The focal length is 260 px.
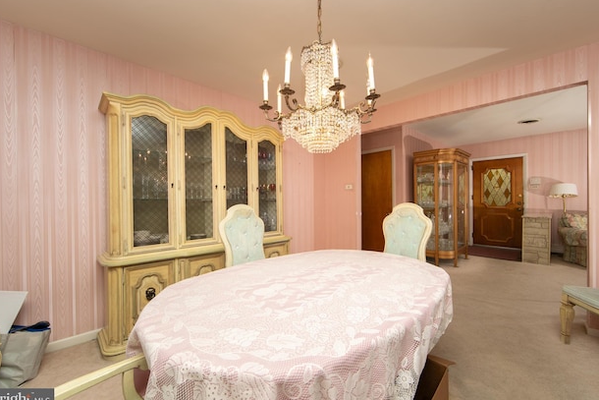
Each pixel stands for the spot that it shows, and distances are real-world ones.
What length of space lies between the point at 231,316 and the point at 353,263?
98 cm

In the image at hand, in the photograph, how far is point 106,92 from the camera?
6.36 ft

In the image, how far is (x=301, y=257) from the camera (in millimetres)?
1890

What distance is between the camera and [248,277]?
4.62ft

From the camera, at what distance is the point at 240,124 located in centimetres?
268

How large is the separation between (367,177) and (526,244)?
2.98m

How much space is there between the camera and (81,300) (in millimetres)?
2093

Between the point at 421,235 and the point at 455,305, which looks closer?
the point at 421,235

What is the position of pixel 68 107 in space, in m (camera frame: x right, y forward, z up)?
(-1.82, 2.06, 0.73)

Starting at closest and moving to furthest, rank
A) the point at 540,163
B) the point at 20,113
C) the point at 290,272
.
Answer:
the point at 290,272, the point at 20,113, the point at 540,163

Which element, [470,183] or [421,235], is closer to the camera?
[421,235]

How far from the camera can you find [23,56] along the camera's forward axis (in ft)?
6.19

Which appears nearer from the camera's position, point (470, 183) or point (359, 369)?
point (359, 369)

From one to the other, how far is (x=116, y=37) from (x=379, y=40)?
2031mm

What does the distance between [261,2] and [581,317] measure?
12.4ft

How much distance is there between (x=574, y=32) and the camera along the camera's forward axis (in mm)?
1942

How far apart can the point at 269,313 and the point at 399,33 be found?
2118 mm

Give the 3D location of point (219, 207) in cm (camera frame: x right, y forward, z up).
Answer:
(-78, 254, -8)

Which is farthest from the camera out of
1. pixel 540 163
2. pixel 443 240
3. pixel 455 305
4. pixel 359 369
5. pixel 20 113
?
pixel 540 163

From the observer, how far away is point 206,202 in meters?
2.53

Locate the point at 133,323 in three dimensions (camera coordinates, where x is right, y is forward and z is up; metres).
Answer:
(-1.28, 2.00, -0.95)

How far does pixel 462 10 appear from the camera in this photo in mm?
1709

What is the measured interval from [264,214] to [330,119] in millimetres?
1692
